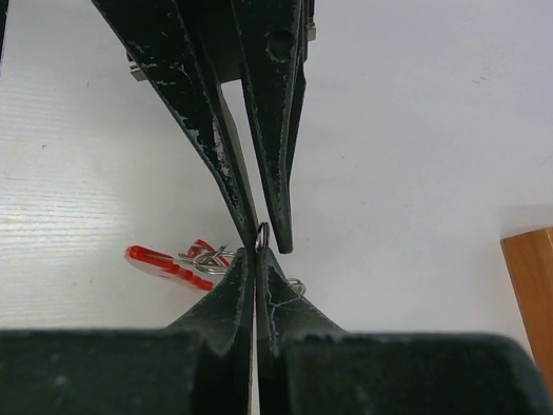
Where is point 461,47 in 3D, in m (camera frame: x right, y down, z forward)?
(0.203, -0.175, 0.456)

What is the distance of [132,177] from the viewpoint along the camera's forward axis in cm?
29.2

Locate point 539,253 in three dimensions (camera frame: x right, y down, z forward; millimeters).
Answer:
(222, 39, 353)

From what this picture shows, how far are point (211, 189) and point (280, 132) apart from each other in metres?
0.188

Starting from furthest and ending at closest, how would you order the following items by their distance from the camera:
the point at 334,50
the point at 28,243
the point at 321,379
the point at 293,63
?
the point at 334,50
the point at 28,243
the point at 293,63
the point at 321,379

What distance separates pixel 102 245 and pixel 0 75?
144mm

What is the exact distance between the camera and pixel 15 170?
267mm

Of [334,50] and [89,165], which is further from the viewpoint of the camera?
[334,50]

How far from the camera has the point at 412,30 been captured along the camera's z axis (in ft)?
1.438

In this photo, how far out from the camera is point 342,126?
1.211ft

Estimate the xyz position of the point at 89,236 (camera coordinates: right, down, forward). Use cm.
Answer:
(-12.6, 1.9, 27.0)

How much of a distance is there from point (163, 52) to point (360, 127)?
287mm

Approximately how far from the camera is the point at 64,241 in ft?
0.867

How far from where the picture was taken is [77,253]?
10.44 inches

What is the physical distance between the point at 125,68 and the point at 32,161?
10.1 cm

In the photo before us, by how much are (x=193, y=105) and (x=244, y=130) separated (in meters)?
0.215

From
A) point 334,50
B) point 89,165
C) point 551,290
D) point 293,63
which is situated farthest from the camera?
point 334,50

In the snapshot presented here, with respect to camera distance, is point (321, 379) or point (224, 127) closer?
point (321, 379)

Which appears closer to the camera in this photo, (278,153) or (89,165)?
(278,153)

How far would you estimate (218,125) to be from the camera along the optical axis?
0.128m

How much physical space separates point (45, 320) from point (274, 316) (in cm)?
22.2

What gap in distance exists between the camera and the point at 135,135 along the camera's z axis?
0.992 ft

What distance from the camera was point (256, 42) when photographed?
111 millimetres
